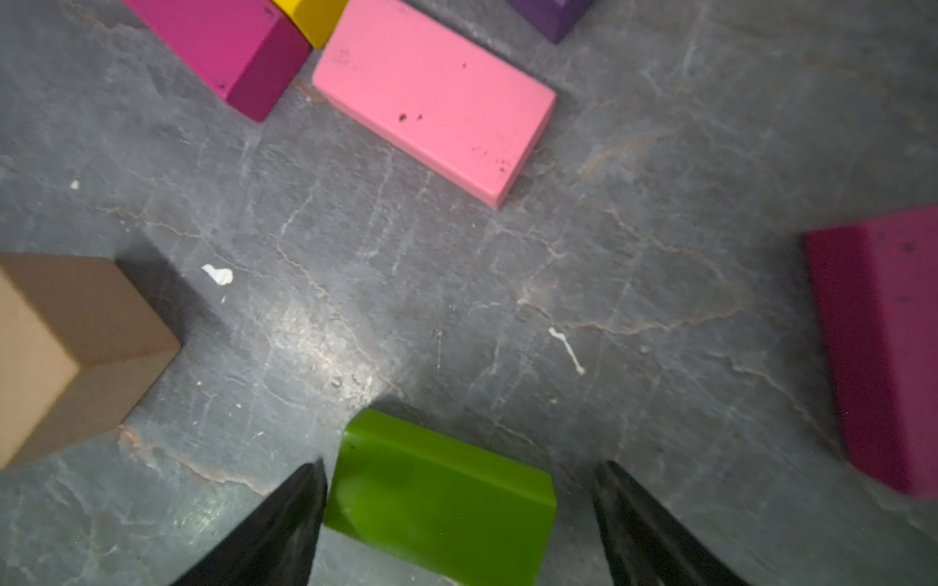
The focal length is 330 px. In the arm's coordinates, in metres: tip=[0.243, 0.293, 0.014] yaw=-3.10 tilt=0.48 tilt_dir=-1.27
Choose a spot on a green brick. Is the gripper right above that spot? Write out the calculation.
Green brick: pixel (442, 502)
Going straight down, the gripper lands at: (461, 479)
Offset right in the image ≈ -0.003 m
Offset up in the image ≈ -0.002 m
Image right, in the arm's axes = (cos(yaw), sin(yaw)) = (cos(-3.10), sin(-3.10)) = (-0.999, -0.042)
Image up, in the arm's axes = (-sin(yaw), cos(yaw)) = (0.042, -0.999)
Move = offset right × image right + offset up × image up = -0.003 × (-0.999, -0.042) + (-0.002) × (0.042, -0.999) = (0.003, 0.002) m
New position = tip + move = (0.243, 0.293) + (0.003, 0.002) = (0.246, 0.295) m
Distance to move = √(0.003² + 0.002²) = 0.004 m
Lined up (within 0.02 m)? 0.004 < 0.02, so yes
